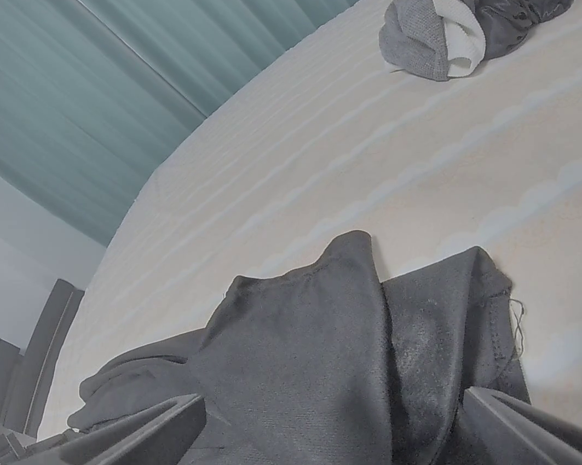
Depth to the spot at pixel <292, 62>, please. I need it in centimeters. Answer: 79.8 cm.
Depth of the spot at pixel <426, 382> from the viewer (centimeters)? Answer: 10.6 cm.
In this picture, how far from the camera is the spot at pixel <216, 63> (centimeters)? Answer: 140.4 cm.
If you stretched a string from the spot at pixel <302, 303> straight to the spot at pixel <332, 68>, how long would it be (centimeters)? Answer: 47.5 cm.
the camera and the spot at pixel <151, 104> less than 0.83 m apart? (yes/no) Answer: No.
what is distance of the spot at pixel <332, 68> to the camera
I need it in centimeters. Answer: 49.5 cm.
